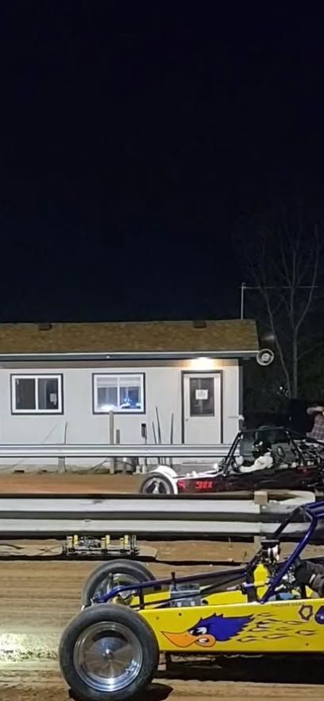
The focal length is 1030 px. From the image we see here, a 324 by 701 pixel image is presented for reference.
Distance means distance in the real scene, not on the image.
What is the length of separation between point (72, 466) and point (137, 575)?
1810 cm

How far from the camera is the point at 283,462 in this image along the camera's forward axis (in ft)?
49.9

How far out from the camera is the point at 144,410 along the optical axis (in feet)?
88.7

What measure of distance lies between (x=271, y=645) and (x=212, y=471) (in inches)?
380

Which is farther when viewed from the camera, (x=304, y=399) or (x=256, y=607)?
(x=304, y=399)

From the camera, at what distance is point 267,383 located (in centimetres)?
4182

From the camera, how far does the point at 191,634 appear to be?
6072mm

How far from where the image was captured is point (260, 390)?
41.7 m

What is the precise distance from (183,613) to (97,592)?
1237 mm

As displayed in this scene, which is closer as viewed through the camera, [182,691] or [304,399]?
[182,691]

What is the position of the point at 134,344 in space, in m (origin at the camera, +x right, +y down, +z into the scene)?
(-0.75, -0.15, 27.55)

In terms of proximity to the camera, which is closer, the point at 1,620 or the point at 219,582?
the point at 219,582

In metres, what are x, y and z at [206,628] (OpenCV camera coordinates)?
(0.27, 1.67, 6.03)

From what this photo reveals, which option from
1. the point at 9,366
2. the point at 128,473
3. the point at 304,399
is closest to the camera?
the point at 128,473

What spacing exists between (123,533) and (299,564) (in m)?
4.52

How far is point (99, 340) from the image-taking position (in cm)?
2786

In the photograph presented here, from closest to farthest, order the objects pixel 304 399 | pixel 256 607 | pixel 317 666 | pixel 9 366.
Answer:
pixel 256 607
pixel 317 666
pixel 9 366
pixel 304 399

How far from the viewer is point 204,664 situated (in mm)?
7033

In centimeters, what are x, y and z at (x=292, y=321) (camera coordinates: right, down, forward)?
(534, -117, 4245)

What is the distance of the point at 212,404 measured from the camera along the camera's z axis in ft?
89.1

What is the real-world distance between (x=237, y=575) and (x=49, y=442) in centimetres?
2084

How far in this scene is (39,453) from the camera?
20532 millimetres

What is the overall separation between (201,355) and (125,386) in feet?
7.21
